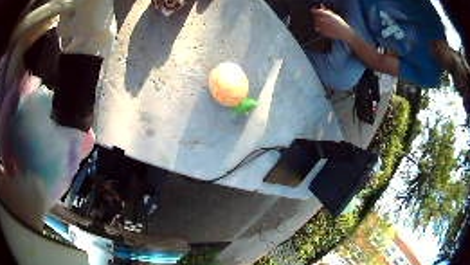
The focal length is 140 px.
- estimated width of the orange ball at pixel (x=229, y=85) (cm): 8.4
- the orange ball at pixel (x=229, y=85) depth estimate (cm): 27.6
